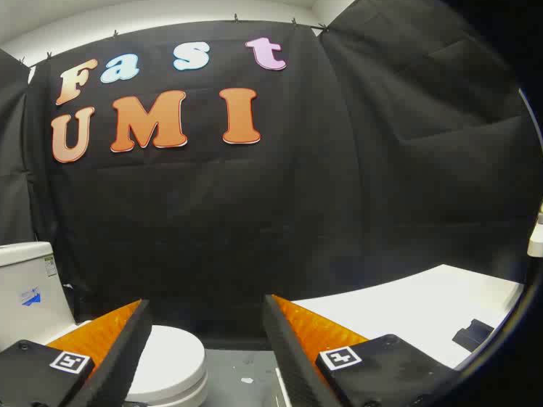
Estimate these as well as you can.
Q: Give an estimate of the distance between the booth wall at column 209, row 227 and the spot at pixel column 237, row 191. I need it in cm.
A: 23.6 cm
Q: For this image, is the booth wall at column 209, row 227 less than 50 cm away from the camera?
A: no
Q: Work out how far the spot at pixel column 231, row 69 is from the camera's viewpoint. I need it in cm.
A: Close to 109.7 cm.
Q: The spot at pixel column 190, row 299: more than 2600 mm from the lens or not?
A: no
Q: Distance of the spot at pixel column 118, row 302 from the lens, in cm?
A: Approximately 105.3 cm.
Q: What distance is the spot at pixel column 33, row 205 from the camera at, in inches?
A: The spot at pixel column 33, row 205 sits about 36.2 in away.
